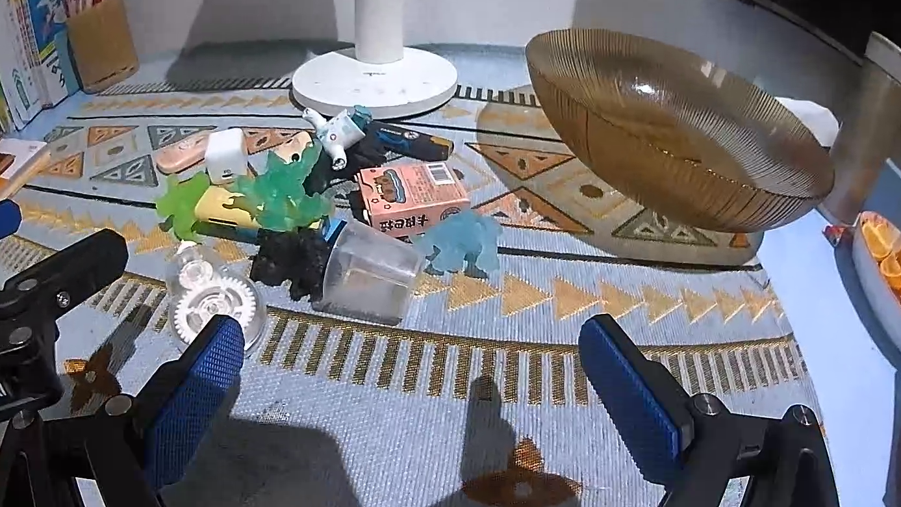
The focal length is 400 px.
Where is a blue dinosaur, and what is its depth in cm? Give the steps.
Location: (466, 243)
Endpoints: (413, 241), (499, 241)
Size in the image = 499 − 413 = 86 px
Actual size ≈ 4.3 cm
Distance = focal length × actual size ÷ size in the image = 400 × 4.3 ÷ 86 = 20.0 cm
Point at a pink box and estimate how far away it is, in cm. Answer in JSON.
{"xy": [411, 197], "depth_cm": 21.5}
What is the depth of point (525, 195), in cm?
25.0
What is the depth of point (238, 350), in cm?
9.9
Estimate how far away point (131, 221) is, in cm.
22.4
